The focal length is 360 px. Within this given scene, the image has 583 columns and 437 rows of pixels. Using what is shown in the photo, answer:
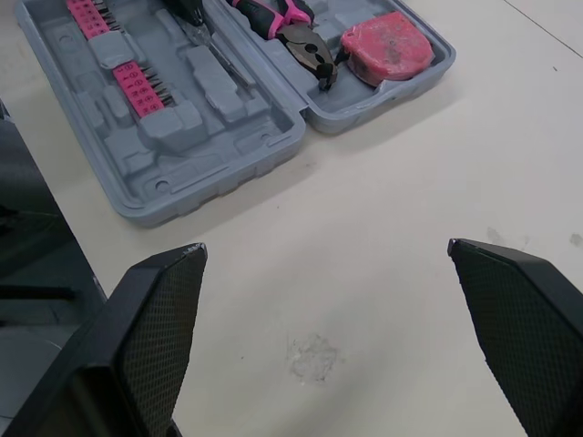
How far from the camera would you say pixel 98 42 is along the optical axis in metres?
0.236

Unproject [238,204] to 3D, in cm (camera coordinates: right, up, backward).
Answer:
(-3.2, 1.0, -21.5)

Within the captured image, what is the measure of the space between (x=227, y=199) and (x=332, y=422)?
133 mm

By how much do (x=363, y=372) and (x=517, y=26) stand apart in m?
0.323

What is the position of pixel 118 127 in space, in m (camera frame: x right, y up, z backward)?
(-0.106, 0.057, -0.218)

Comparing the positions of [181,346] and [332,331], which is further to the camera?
[332,331]

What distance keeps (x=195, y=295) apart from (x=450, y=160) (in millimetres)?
206

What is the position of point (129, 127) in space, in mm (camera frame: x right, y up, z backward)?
(-100, 57, -219)

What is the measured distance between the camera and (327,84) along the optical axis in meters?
0.235

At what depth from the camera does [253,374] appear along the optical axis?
0.180 meters

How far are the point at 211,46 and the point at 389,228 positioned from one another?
0.567 feet

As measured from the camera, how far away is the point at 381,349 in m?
0.190

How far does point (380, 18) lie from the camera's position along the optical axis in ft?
0.860

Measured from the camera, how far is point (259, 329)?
18.9 cm

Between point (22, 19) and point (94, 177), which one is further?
point (22, 19)

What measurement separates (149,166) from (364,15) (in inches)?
7.63

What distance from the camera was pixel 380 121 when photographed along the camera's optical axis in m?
0.250

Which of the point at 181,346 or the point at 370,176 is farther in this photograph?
the point at 370,176

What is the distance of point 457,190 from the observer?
231mm

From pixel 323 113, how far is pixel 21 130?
193mm

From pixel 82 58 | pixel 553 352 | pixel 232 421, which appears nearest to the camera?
pixel 553 352

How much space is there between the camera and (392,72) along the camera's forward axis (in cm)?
23.7

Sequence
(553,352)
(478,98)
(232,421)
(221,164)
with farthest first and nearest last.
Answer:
(478,98), (221,164), (232,421), (553,352)
